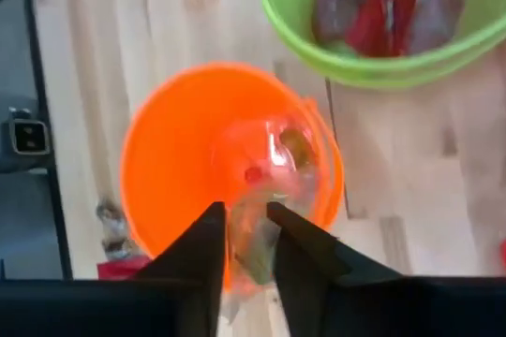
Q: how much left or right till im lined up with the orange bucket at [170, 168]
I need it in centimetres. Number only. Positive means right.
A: -5.7
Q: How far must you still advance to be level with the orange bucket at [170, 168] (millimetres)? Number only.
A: 147
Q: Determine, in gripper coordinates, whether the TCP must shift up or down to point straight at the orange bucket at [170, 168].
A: down
